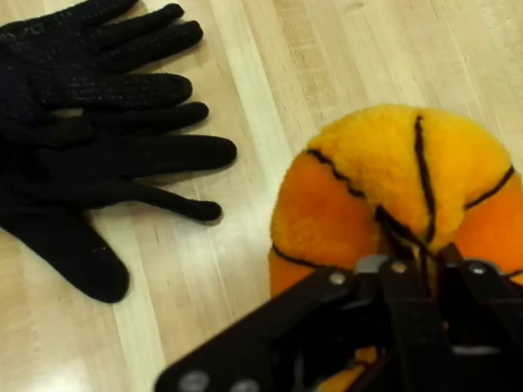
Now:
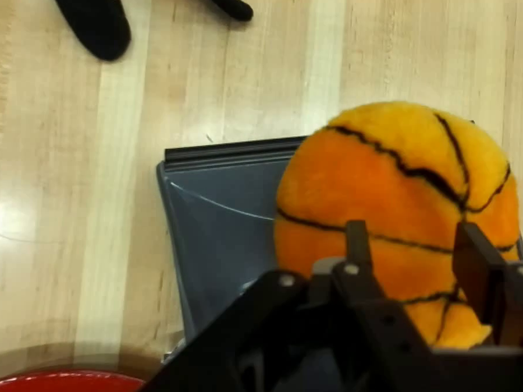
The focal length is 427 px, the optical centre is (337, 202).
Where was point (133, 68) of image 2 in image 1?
[139, 298]
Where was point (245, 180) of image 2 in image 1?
hidden
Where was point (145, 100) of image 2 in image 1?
[159, 320]
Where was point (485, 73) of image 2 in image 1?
hidden
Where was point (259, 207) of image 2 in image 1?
hidden
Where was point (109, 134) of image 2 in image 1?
[139, 363]
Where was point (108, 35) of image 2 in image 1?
[110, 284]
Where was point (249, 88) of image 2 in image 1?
[241, 269]
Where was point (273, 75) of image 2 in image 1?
[257, 249]
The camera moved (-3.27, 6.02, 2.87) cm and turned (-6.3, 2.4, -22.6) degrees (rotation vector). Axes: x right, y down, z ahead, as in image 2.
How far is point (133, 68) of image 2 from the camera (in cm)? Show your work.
In image 1: (139, 298)
Lens distortion: small
Corrected for the turn = (139, 298) rotated by (6.3, -2.4, 22.6) degrees = (106, 165)
Shift in y = 165 − 68 = 97 px
Pixels from centre = 165 − 202 = -37 px
Depth = (focal length × move down − pixels from centre × move ahead) ÷ shift = (427 × 6.02 − (-37) × 2.87) ÷ 97 = (2570.54 − (-106.19)) ÷ 97 = 2676.73 ÷ 97 = 27.6 cm
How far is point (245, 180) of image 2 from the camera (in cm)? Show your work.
In image 1: hidden, so can't triangulate
Depth by eye ≈ 28.7 cm
